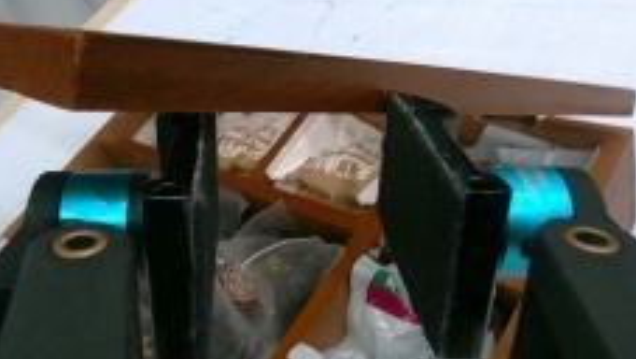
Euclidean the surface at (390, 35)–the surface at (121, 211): 33.2 cm.
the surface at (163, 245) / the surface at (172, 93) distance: 2.2 cm.
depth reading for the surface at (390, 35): 39.1 cm.
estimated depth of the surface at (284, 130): 29.2 cm.
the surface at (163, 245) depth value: 8.1 cm.
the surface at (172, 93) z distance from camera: 8.6 cm.
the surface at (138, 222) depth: 8.1 cm.
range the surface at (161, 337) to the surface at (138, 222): 1.8 cm.
